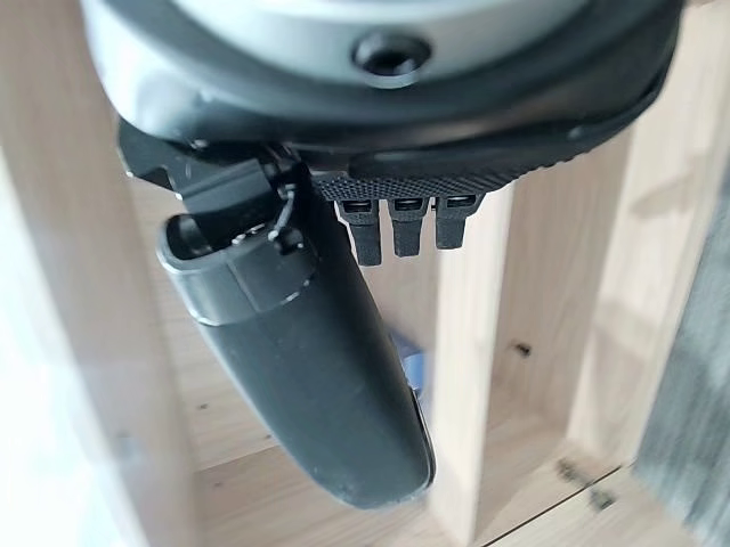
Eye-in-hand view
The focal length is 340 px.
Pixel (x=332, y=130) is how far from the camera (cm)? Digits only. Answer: 5.2
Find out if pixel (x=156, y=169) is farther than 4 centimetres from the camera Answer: yes
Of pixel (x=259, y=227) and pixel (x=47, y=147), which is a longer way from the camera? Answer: pixel (x=47, y=147)
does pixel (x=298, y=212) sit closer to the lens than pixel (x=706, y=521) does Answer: yes
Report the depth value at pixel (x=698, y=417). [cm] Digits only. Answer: 58.8
